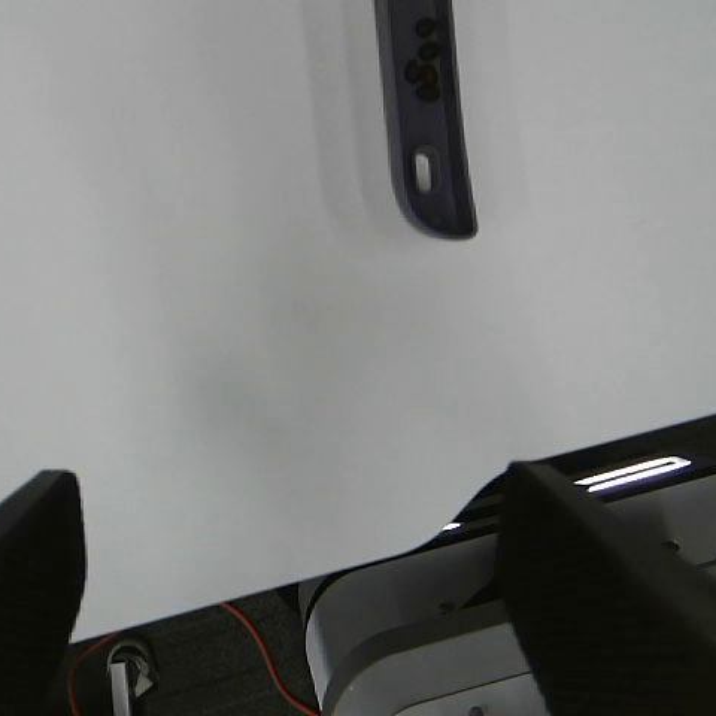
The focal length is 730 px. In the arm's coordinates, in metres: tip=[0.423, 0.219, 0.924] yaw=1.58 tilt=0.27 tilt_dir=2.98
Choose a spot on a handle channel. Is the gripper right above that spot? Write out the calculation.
Handle channel: at (424, 61)
Spot straight below the gripper: (256, 356)
Gap right in the image ≈ 0.068 m
Gap up in the image ≈ 0.126 m
Image right, in the arm's axes = (cos(yaw), sin(yaw)) = (cos(1.58), sin(1.58)) = (-0.009, 1.000)
Image up, in the arm's axes = (-sin(yaw), cos(yaw)) = (-1.000, -0.009)
Move = gap right × image right + gap up × image up = 0.068 × (-0.009, 1.000) + 0.126 × (-1.000, -0.009) = (-0.127, 0.067) m
Goal = tip + move = (0.423, 0.219) + (-0.127, 0.067) = (0.296, 0.286) m
Length of the move = √((-0.127)² + 0.067²) = 0.144 m
Lined up (within 0.02 m)? 0.144 ≥ 0.02, so no
